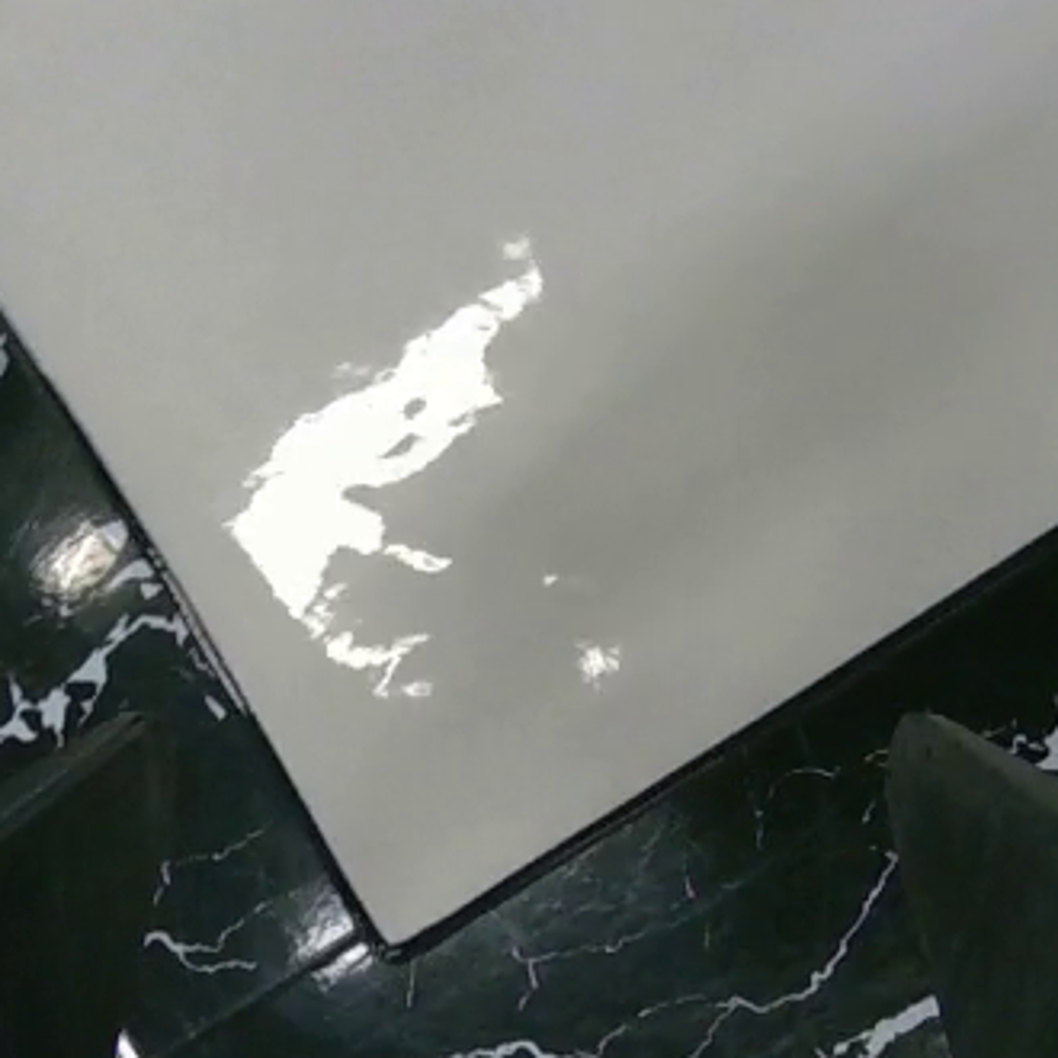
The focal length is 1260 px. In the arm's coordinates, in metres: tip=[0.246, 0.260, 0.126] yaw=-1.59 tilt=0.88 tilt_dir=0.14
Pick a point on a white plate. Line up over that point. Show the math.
White plate: at (581, 245)
Spot straight below the gripper: (618, 682)
Offset right in the picture ≈ -0.008 m
Offset up in the picture ≈ 0.082 m
Picture right, in the arm's axes = (cos(yaw), sin(yaw)) = (cos(-1.59), sin(-1.59)) = (-0.019, -1.000)
Picture up, in the arm's axes = (-sin(yaw), cos(yaw)) = (1.000, -0.019)
Move = offset right × picture right + offset up × picture up = -0.008 × (-0.019, -1.000) + 0.082 × (1.000, -0.019) = (0.082, 0.006) m
New position = tip + move = (0.246, 0.260) + (0.082, 0.006) = (0.328, 0.266) m
Distance to move = √(0.082² + 0.006²) = 0.082 m
Lined up already (within 0.02 m)? 0.082 ≥ 0.02, so no
